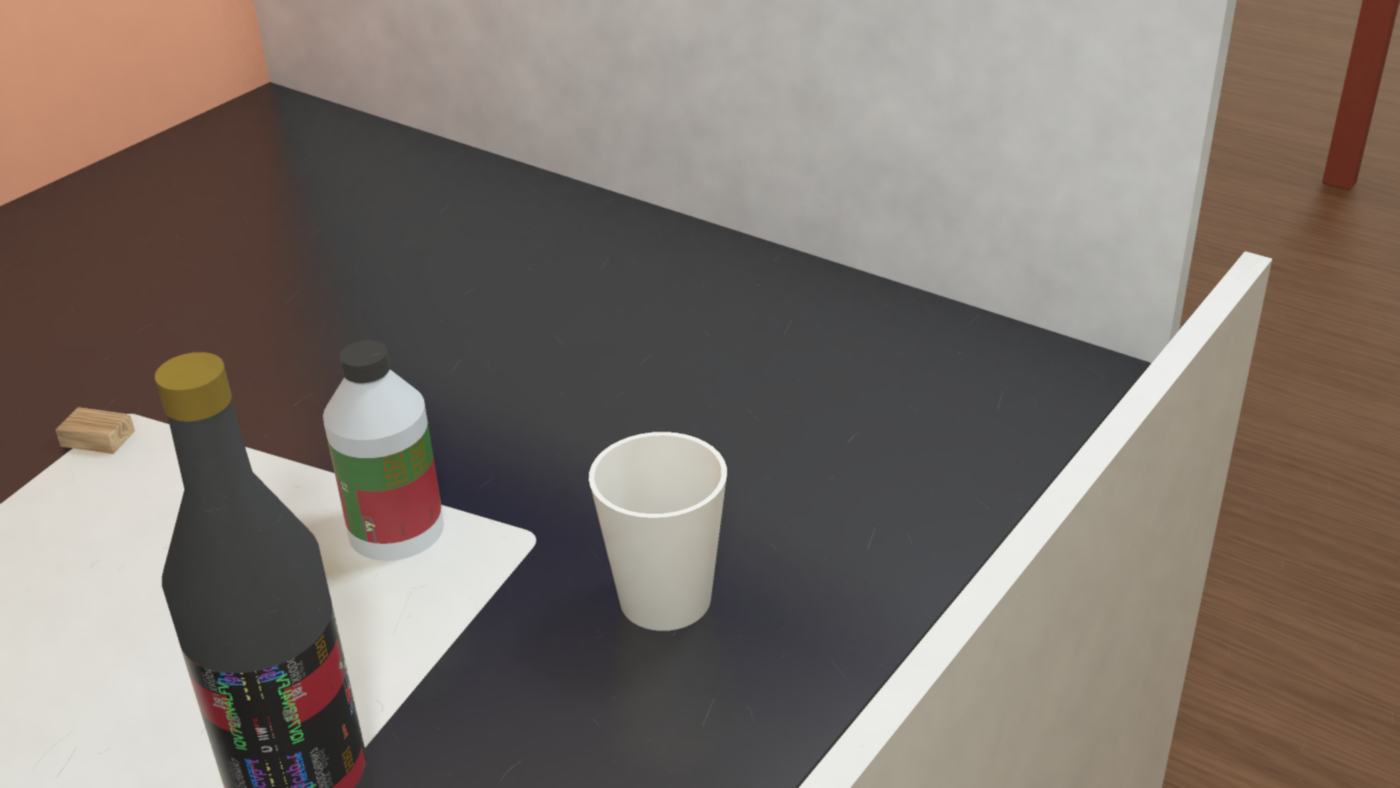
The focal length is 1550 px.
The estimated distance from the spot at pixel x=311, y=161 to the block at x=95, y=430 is 0.474 metres.
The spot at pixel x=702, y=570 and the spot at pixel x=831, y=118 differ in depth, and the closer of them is the spot at pixel x=702, y=570.
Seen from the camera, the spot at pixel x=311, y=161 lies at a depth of 1.538 metres.
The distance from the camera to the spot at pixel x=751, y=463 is 1.117 metres.
